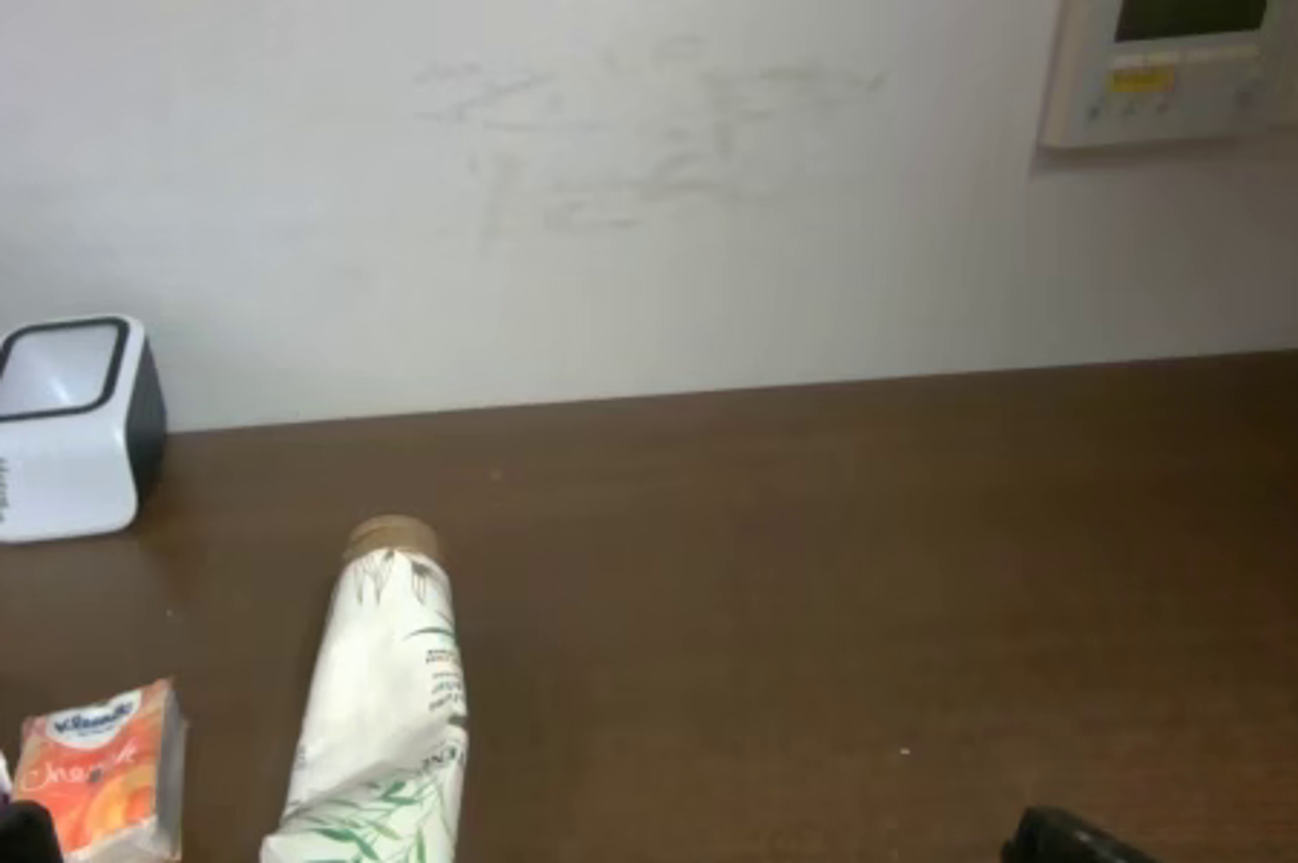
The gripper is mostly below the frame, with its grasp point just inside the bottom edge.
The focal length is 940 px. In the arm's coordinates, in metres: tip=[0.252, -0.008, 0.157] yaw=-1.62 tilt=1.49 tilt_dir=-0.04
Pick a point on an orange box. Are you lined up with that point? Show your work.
Orange box: at (105, 749)
Spot straight below the gripper: below the image
Error right in the image ≈ -0.159 m
Error up in the image ≈ 0.177 m
Image right, in the arm's axes = (cos(yaw), sin(yaw)) = (cos(-1.62), sin(-1.62)) = (-0.049, -0.999)
Image up, in the arm's axes = (-sin(yaw), cos(yaw)) = (0.999, -0.049)
Move = error right × image right + error up × image up = -0.159 × (-0.049, -0.999) + 0.177 × (0.999, -0.049) = (0.185, 0.150) m
Target = tip + move = (0.252, -0.008) + (0.185, 0.150) = (0.437, 0.142) m
Length of the move = √(0.185² + 0.150²) = 0.238 m
Lined up (within 0.02 m)? 0.238 ≥ 0.02, so no
